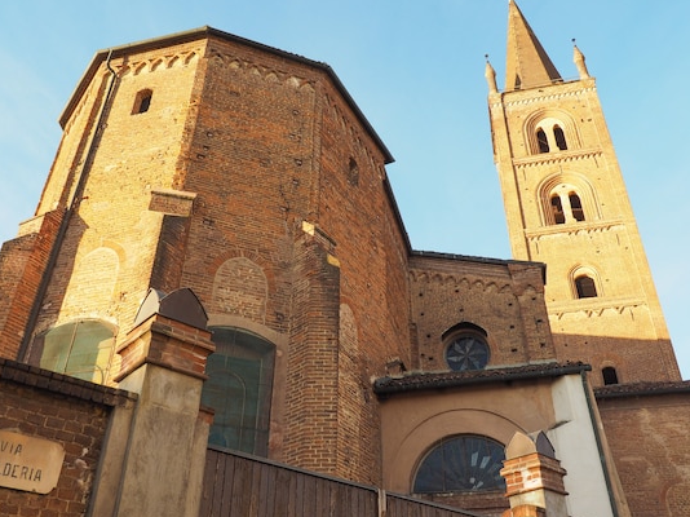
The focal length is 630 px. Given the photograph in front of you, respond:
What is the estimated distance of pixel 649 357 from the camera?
25386mm

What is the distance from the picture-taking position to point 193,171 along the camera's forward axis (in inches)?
480

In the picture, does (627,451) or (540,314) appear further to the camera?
(540,314)

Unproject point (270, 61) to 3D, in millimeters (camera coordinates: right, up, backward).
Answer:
(-1718, 4553, -14517)

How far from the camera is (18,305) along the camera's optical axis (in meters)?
10.8

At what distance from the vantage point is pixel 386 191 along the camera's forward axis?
17493mm

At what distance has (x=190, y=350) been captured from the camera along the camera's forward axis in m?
5.72

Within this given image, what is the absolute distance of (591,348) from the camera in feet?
86.2

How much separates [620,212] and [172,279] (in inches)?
1018

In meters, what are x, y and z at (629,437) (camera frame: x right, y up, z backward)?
(6.80, -4.27, -15.24)

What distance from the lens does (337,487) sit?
6657mm

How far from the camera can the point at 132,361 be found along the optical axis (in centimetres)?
559

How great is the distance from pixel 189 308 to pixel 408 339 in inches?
499

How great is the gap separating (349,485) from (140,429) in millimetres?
2599

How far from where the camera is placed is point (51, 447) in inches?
187

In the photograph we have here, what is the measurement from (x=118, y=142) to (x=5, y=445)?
9751 mm

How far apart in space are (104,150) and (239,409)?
640cm

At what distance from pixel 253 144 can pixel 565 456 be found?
8.49m

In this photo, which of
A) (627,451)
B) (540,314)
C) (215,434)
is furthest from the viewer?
(540,314)

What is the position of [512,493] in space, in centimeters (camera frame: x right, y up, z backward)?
(229, -322, -876)

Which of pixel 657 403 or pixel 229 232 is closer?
pixel 229 232

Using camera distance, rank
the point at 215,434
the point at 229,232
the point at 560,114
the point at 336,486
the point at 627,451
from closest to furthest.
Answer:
the point at 336,486, the point at 215,434, the point at 229,232, the point at 627,451, the point at 560,114

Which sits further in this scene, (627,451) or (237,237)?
(627,451)
